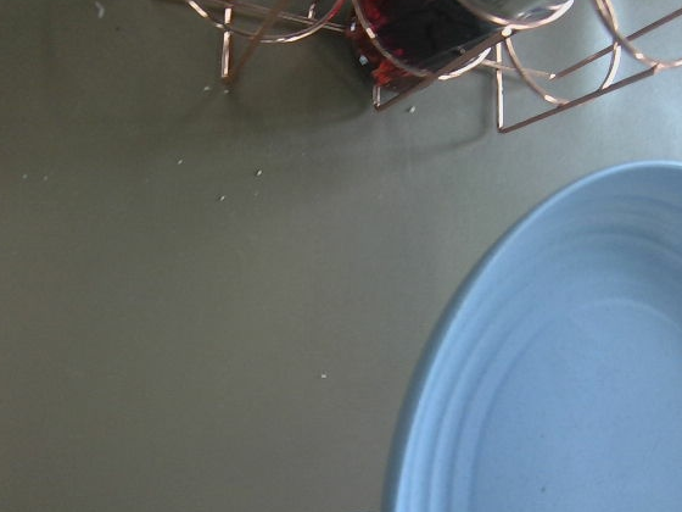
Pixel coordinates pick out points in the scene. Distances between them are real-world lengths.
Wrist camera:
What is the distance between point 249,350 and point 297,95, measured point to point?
13.9 cm
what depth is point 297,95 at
30.9 cm
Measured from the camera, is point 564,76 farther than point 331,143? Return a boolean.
true
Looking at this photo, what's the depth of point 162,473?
26.8 cm
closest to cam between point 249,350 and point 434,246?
point 249,350
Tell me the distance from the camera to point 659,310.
22.9 cm
